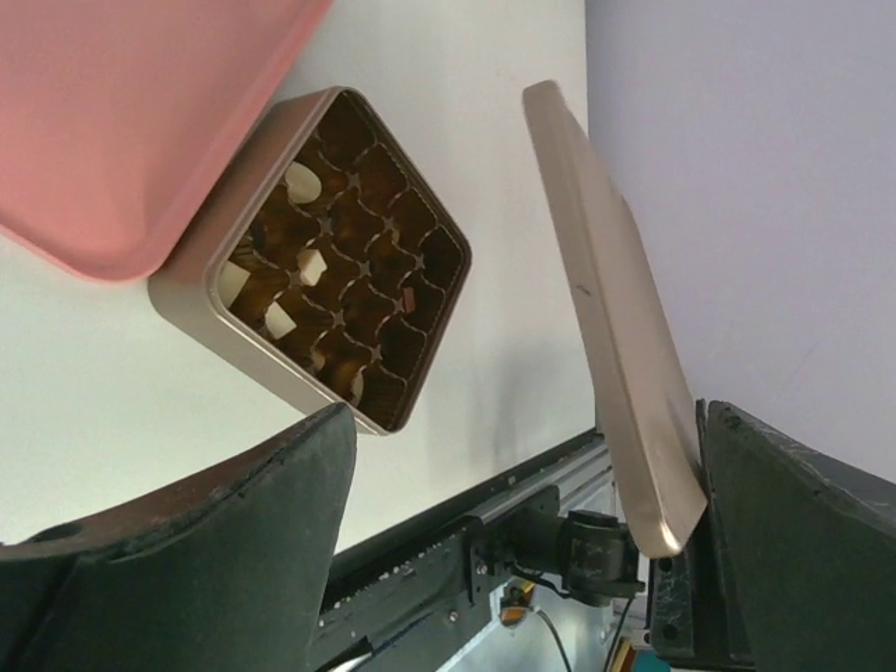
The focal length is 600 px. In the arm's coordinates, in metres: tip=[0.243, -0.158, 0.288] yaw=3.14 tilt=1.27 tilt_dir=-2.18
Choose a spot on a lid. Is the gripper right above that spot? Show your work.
Lid: pixel (641, 388)
Going straight down, the gripper lands at: (16, 384)
Error right in the image: about 0.080 m
Error up in the image: about 0.001 m
Image right, in the arm's axes = (cos(yaw), sin(yaw)) = (cos(3.14), sin(3.14)) = (-1.000, 0.002)
Image up, in the arm's axes = (-sin(yaw), cos(yaw)) = (-0.002, -1.000)
Move = error right * image right + error up * image up = 0.080 * (-1.000, 0.002) + 0.001 * (-0.002, -1.000) = (-0.080, -0.001) m
Goal = tip + move = (0.243, -0.158) + (-0.080, -0.001) = (0.163, -0.159) m
Distance to move = sqrt((-0.080)^2 + (-0.001)^2) = 0.080 m
Lined up (within 0.02 m)? 0.080 >= 0.02, so no
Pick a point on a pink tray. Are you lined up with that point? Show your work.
Pink tray: pixel (105, 97)
Going straight down, the gripper lands at: (16, 384)
Error right in the image: about 0.036 m
Error up in the image: about 0.151 m
Image right, in the arm's axes = (cos(yaw), sin(yaw)) = (cos(3.14), sin(3.14)) = (-1.000, 0.002)
Image up, in the arm's axes = (-sin(yaw), cos(yaw)) = (-0.002, -1.000)
Move = error right * image right + error up * image up = 0.036 * (-1.000, 0.002) + 0.151 * (-0.002, -1.000) = (-0.036, -0.151) m
Goal = tip + move = (0.243, -0.158) + (-0.036, -0.151) = (0.207, -0.309) m
Distance to move = sqrt((-0.036)^2 + (-0.151)^2) = 0.155 m
Lined up (within 0.02 m)? 0.155 >= 0.02, so no
